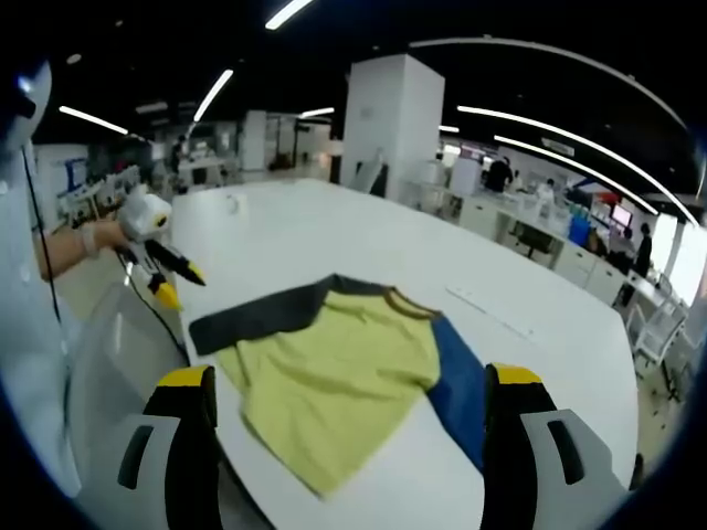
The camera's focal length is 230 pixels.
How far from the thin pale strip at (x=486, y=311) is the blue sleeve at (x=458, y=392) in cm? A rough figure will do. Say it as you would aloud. Twenty-seven centimetres.
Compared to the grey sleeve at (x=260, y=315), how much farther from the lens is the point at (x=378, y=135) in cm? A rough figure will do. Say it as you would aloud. Two hundred thirty-five centimetres.
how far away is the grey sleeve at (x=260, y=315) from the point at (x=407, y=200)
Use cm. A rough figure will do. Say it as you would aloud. Three hundred centimetres.
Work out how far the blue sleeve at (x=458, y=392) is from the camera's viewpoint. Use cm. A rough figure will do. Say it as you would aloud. Twenty-nine centimetres.
